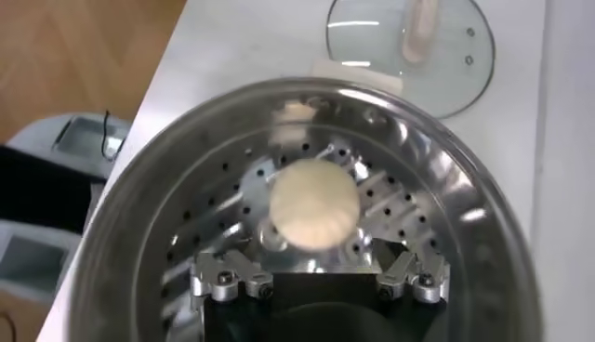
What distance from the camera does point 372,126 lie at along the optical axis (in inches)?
10.67

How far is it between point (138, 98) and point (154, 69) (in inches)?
5.46

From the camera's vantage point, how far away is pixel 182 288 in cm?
25.1

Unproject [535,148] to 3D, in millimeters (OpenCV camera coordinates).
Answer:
(368, -38, 473)

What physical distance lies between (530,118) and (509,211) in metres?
0.37

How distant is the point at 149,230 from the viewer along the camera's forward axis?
24.8 cm

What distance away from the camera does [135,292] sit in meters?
0.24

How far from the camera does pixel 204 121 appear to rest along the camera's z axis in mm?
217

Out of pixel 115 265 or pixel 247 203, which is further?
pixel 247 203

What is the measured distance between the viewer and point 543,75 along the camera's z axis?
50.4 centimetres

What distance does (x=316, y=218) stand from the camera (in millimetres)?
232

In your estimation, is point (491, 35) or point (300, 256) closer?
point (300, 256)

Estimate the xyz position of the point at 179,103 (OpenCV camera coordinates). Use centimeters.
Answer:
(-18.1, -10.3, 45.4)

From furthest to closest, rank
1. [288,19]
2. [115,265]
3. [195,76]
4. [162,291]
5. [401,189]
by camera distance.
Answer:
[288,19] → [195,76] → [401,189] → [162,291] → [115,265]

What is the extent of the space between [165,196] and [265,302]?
0.16 metres

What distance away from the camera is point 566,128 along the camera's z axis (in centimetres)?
47.0

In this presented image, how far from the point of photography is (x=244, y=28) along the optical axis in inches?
19.39

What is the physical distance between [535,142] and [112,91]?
4.428 feet

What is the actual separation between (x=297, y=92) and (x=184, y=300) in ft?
0.63

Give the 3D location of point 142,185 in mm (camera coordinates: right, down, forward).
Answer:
(-113, 9, 216)

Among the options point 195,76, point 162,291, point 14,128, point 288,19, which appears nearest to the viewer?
point 162,291

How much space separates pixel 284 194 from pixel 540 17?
0.60 meters

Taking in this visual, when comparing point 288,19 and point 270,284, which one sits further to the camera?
point 288,19
